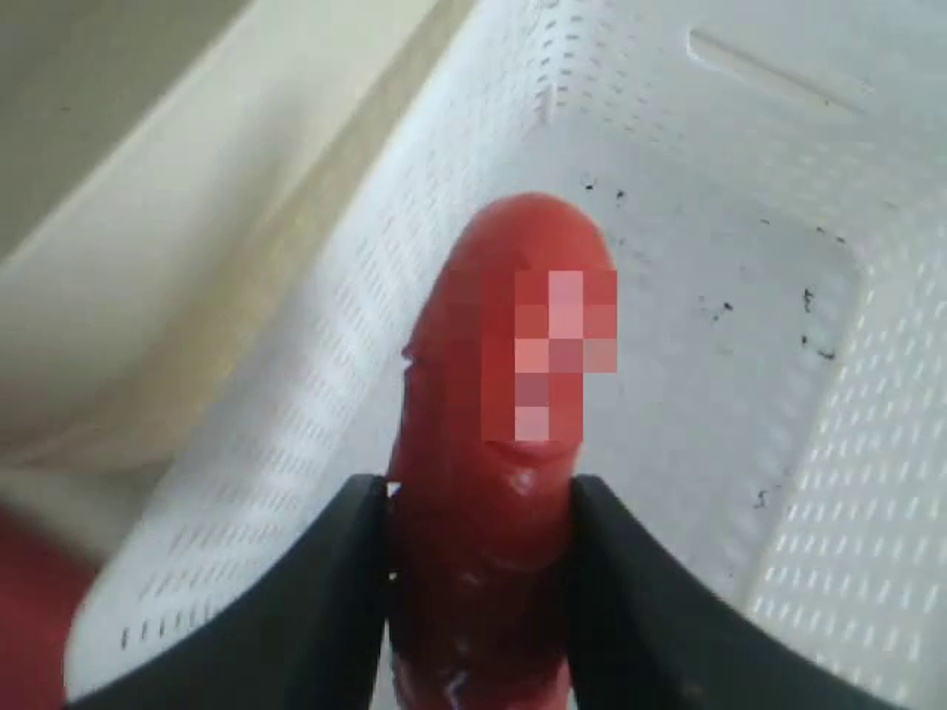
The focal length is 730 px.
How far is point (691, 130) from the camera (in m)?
0.228
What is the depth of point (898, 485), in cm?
17.5
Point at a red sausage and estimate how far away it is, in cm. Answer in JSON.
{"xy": [481, 531], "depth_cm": 9.4}
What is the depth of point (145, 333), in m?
0.131
